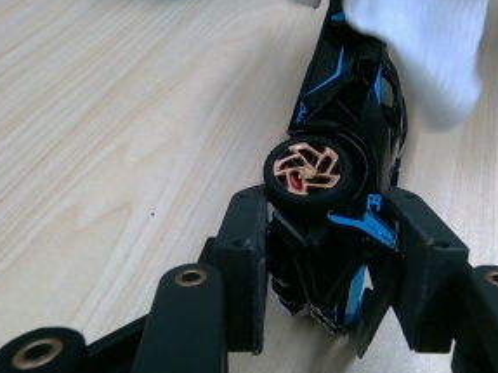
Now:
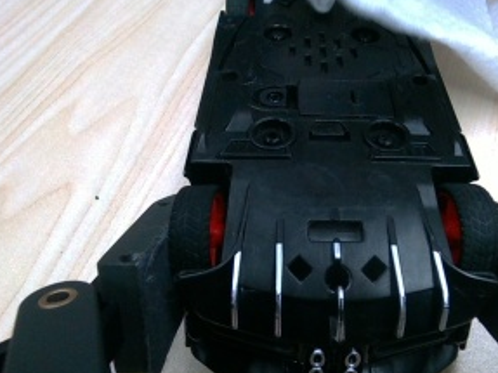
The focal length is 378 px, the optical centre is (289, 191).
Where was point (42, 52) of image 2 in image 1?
[99, 100]
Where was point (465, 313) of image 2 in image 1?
on the gripper
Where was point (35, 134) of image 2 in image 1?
[98, 165]
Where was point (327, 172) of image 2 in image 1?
moved
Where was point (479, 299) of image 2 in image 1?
on the gripper
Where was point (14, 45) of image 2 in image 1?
[75, 95]
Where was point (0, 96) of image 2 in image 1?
[66, 134]
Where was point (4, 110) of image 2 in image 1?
[70, 145]
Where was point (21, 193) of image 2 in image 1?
[90, 211]
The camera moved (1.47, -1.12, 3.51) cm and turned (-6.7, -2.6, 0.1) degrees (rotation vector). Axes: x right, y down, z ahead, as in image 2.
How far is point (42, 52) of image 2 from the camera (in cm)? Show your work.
Match in image 1: (99, 100)
Lens distortion: small
With the camera's turn undone = (99, 100) rotated by (6.7, 2.6, -0.1) degrees = (114, 55)
Parallax in x = 114 - 42 = 72 px
Pixels from centre = 114 - 289 = -175 px
Depth = (focal length * move right - pixels from centre * move ahead) / parallax = (378 * 1.47 - (-175) * 3.51) / 72 = (555.66 - (-614.25)) / 72 = 1169.91 / 72 = 16.2 cm
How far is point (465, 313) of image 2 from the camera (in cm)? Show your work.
Match in image 1: it moves with the camera, so can't triangulate
Estimated depth ≈ 6.8 cm
